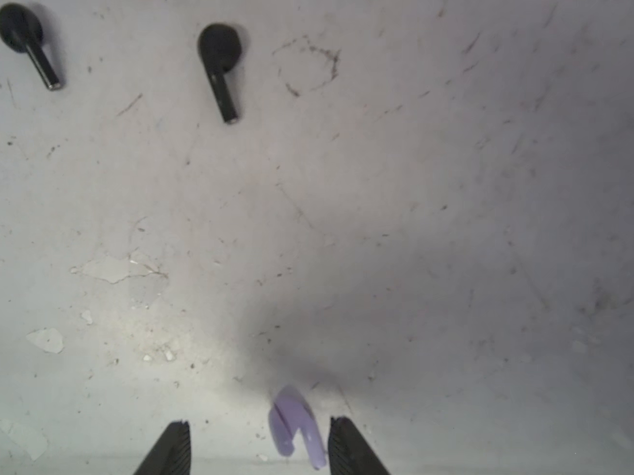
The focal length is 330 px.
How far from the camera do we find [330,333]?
0.436ft

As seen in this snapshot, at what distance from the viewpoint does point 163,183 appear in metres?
0.126

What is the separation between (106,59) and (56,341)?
4.58 inches

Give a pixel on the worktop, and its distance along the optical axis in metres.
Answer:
[451,220], 0.134 metres

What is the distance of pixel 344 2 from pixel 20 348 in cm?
19.2

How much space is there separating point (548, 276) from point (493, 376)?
4.0cm

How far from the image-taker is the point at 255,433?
0.132 metres

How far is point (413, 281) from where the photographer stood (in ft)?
0.440

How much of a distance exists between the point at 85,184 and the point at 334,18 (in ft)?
0.386

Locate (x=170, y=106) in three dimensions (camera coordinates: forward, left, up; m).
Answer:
(0.125, 0.060, 0.050)

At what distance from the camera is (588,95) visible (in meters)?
0.136

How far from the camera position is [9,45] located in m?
0.114

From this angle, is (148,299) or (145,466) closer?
(145,466)

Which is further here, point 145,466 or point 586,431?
point 586,431

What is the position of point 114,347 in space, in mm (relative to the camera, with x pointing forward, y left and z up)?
(127, 88, -45)

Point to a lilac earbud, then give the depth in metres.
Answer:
[292, 429], 0.130 metres

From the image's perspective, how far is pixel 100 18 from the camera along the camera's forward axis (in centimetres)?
12.2

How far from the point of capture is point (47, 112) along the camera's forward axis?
122mm
